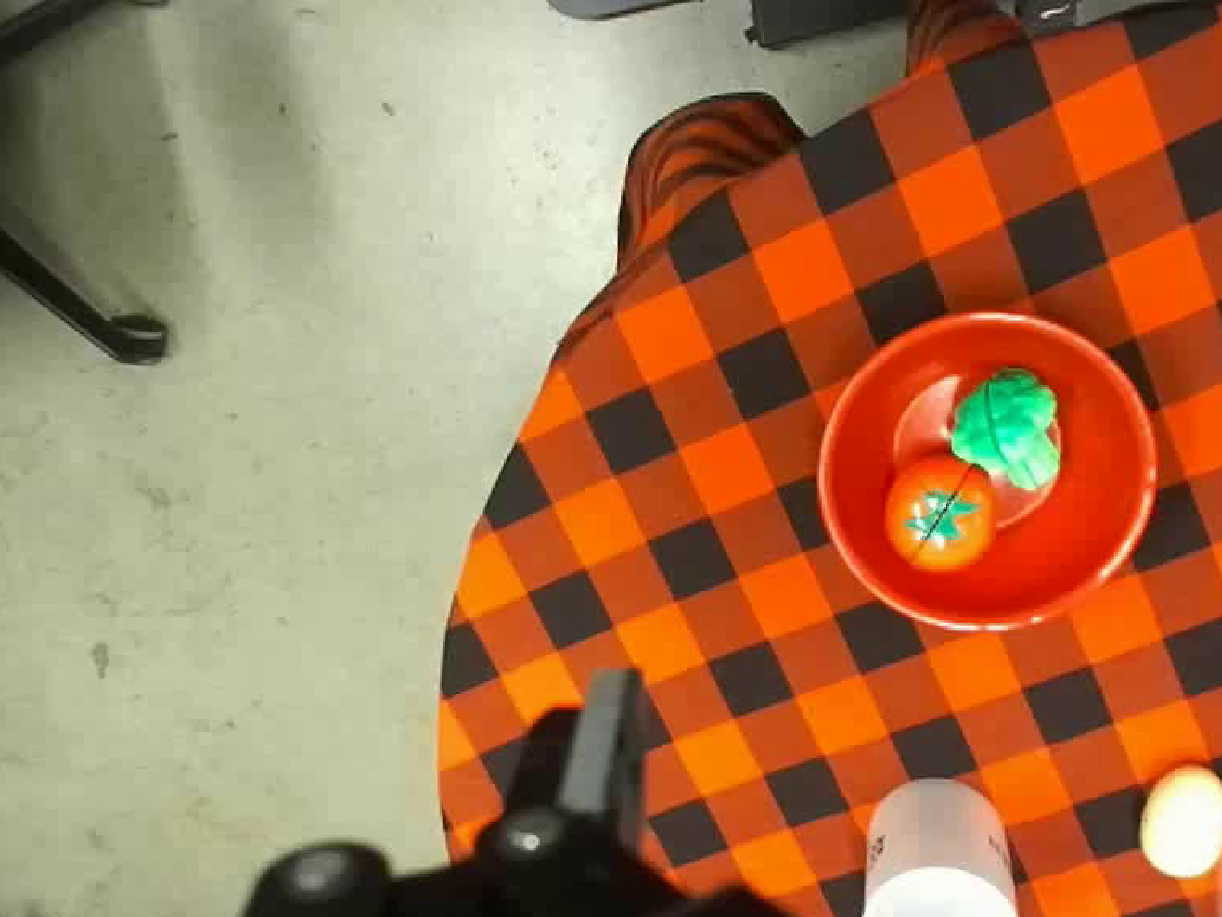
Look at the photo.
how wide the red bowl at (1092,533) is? 16.8 centimeters.
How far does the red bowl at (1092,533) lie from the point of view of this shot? 61.9 centimeters.
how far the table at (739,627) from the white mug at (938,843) 17.2 centimeters.
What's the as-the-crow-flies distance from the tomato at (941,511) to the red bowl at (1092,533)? 7.9 centimeters.
